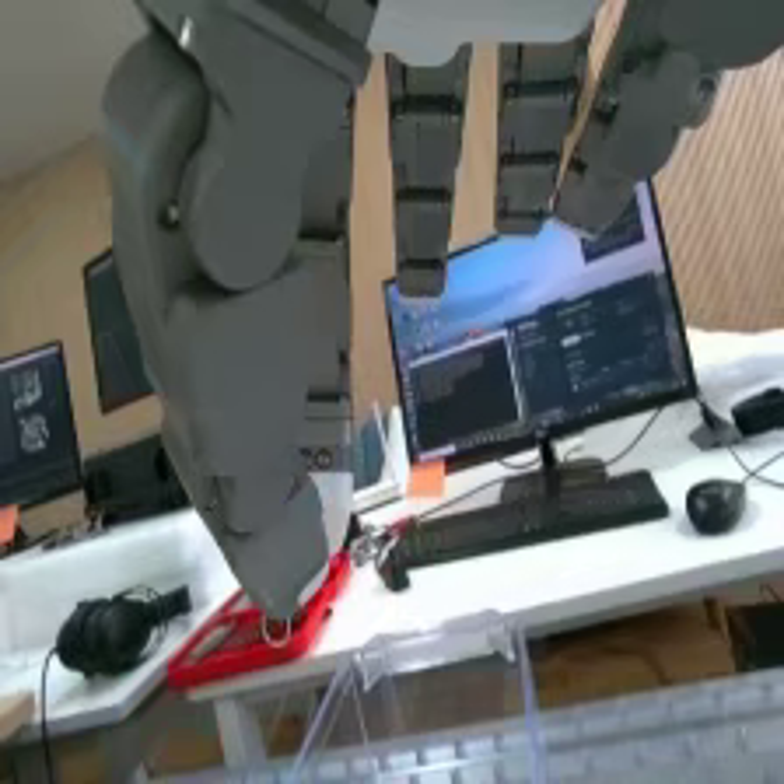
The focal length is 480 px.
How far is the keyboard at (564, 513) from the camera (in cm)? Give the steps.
True span ≈ 41.8 cm
Opposite edges: (394, 552), (657, 493)
Span in pixels = sqrt((657 - 394)^2 + (552 - 493)^2) = 270 px
Distance = focal length * true span / span in pixels = 480 * 41.8 / 270 = 74.3 cm
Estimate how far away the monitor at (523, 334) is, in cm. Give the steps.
True span ≈ 53.0 cm
Opposite edges: (396, 375), (673, 288)
Span in pixels = sqrt((673 - 396)^2 + (375 - 288)^2) = 290 px
Distance = focal length * true span / span in pixels = 480 * 53.0 / 290 = 87.7 cm
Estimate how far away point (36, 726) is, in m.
0.683
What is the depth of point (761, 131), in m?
2.184
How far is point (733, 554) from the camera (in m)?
0.524
